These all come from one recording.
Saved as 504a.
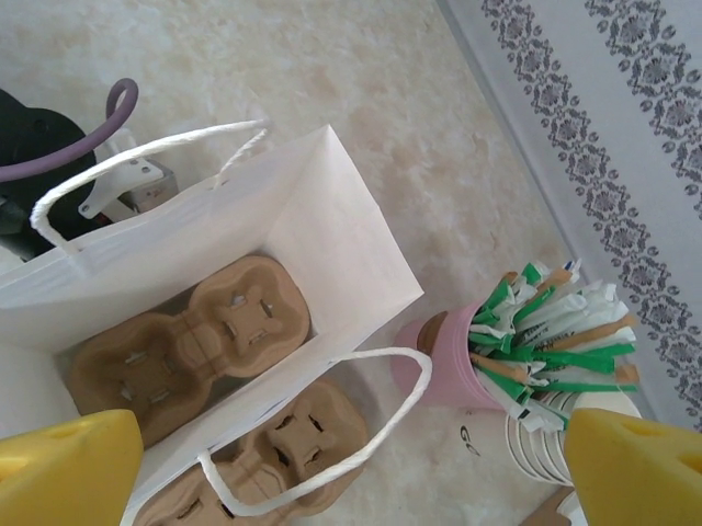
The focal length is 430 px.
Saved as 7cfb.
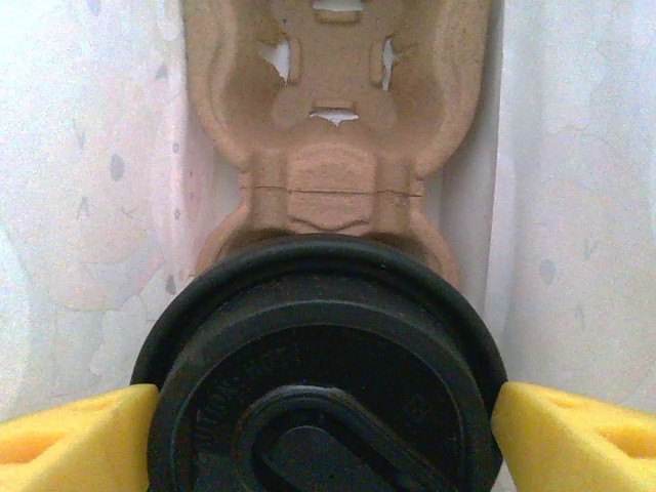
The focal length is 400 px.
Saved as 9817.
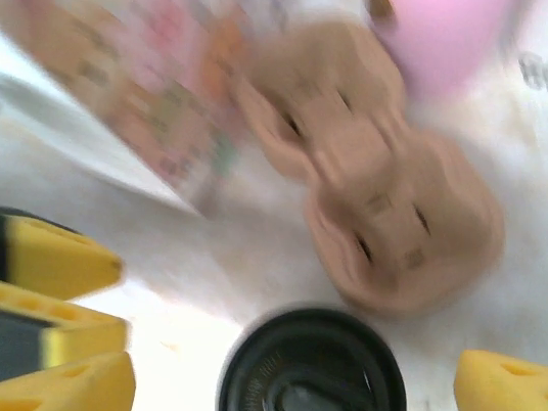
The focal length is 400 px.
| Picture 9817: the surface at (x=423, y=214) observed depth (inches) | 11 |
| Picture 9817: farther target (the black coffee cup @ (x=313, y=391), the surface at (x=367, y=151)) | surface at (x=367, y=151) |
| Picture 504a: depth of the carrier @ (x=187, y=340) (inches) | 15 |
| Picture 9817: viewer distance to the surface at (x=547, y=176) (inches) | 12 |
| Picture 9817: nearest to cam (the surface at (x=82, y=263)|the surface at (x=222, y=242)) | surface at (x=82, y=263) |
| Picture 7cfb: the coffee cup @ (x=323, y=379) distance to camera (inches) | 4 |
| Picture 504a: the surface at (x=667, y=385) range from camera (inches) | 25 |
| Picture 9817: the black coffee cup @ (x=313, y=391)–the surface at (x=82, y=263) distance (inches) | 6 |
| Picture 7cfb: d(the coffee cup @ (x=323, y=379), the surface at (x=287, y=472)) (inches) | 1 |
